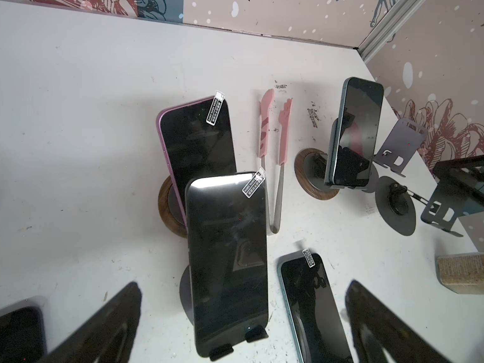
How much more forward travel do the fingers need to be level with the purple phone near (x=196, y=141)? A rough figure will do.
Around 5 inches to go.
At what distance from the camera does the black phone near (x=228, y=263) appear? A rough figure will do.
Its depth is about 7 inches.
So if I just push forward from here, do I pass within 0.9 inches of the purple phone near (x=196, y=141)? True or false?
false
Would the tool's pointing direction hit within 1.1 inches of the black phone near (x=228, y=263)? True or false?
false
